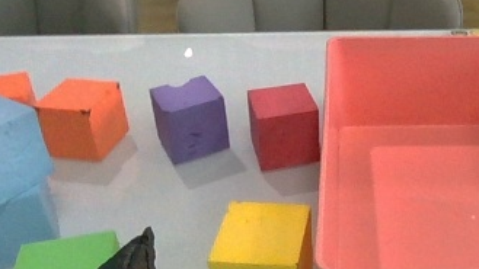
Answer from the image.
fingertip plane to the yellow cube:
0.207 m
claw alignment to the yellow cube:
left: 0.049 m / down: 0.200 m
